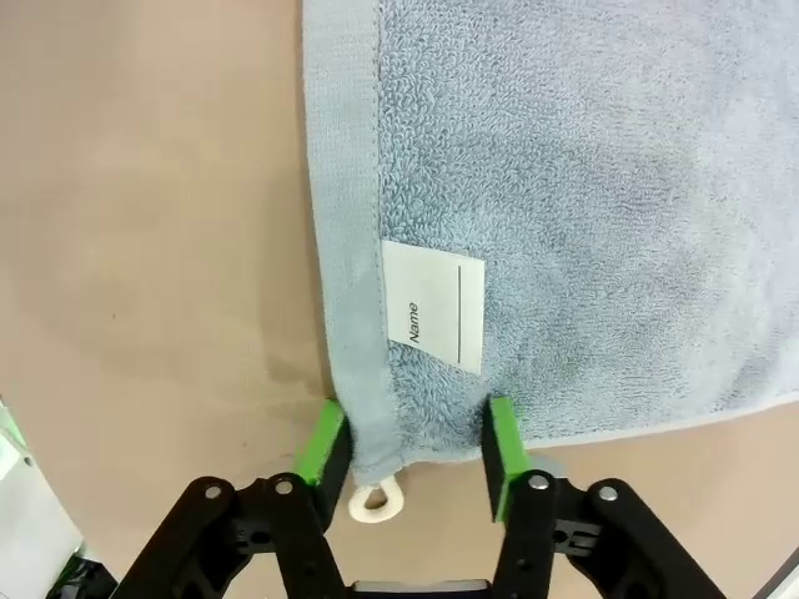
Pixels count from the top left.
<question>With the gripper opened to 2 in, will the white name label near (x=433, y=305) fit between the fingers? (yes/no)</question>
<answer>Yes</answer>
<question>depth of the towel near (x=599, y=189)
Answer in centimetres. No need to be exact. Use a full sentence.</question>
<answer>The range from the camera to the towel near (x=599, y=189) is 12 cm.</answer>
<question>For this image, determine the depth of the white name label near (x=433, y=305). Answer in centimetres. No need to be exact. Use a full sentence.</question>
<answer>Looking through the camera, the white name label near (x=433, y=305) is about 13 cm away.</answer>
